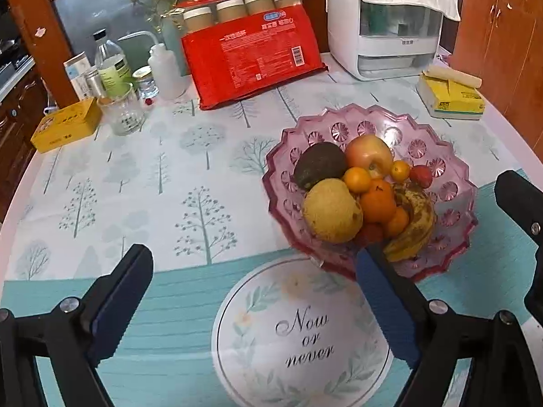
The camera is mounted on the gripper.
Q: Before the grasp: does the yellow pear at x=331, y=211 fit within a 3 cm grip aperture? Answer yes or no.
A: no
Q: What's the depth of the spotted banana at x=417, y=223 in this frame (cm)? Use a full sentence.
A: Seen from the camera, the spotted banana at x=417, y=223 lies at a depth of 26.9 cm.
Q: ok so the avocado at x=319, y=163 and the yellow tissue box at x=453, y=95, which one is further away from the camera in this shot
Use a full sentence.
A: Of the avocado at x=319, y=163 and the yellow tissue box at x=453, y=95, the more remote from the camera is the yellow tissue box.
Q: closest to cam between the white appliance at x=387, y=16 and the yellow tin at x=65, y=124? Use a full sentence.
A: Comparing how far the white appliance at x=387, y=16 and the yellow tin at x=65, y=124 are from the camera, the nearer is the white appliance.
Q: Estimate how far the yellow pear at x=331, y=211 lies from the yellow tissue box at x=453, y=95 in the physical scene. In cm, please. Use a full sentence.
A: The distance from the yellow tissue box at x=453, y=95 to the yellow pear at x=331, y=211 is 39.7 cm.
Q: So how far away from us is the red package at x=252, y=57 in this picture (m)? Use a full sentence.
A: The camera is separated from the red package at x=252, y=57 by 0.504 m.
